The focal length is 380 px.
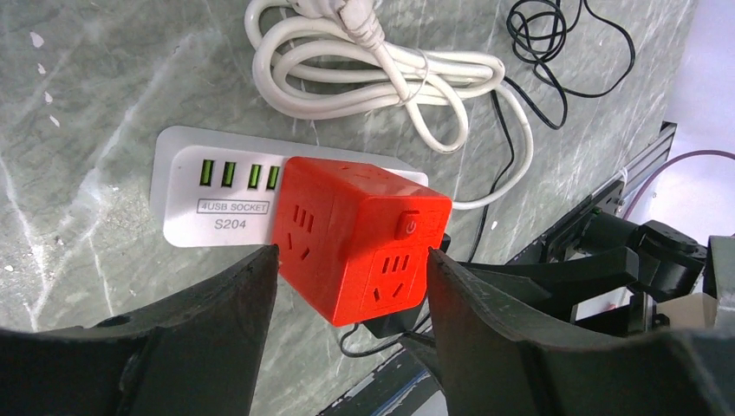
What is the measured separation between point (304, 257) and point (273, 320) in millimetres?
116

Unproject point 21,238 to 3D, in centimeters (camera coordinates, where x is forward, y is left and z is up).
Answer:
(15.7, 14.7, -1.2)

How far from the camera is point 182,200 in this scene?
0.154 metres

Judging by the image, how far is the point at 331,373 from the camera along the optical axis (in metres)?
0.322

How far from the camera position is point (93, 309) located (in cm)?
18.5

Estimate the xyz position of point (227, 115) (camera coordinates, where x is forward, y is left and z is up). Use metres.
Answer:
(0.189, 0.070, 0.048)

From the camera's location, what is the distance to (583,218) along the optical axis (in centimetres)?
51.2

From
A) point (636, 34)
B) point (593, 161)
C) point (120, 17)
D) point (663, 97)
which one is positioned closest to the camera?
point (120, 17)

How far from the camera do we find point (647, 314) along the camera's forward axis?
0.200 m

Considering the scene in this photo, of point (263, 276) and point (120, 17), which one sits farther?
point (120, 17)

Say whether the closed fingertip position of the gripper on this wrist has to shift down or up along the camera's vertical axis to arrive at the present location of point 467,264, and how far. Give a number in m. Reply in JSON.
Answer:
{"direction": "down", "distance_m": 0.023}

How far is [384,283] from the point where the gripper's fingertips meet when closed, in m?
0.024

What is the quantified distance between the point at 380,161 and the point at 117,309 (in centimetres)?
17.0

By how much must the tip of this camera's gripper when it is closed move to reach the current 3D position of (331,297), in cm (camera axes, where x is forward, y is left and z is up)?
(0.2, 0.8, -1.8)

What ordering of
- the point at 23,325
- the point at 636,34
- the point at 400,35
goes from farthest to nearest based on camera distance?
the point at 636,34, the point at 400,35, the point at 23,325

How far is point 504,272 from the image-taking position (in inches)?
9.91

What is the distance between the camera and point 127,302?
0.636 feet

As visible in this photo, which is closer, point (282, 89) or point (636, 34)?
point (282, 89)

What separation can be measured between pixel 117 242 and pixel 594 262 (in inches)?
10.33

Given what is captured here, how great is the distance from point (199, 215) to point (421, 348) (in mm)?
146

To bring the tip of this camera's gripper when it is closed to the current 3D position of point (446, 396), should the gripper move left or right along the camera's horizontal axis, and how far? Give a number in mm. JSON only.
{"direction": "right", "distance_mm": 30}

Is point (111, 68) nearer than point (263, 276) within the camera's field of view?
No

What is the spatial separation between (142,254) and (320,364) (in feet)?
0.576

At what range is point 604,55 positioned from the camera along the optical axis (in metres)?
0.398

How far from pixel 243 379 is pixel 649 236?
51.3 cm

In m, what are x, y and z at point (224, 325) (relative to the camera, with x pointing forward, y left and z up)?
(0.094, 0.036, -0.029)

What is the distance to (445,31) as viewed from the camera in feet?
0.833
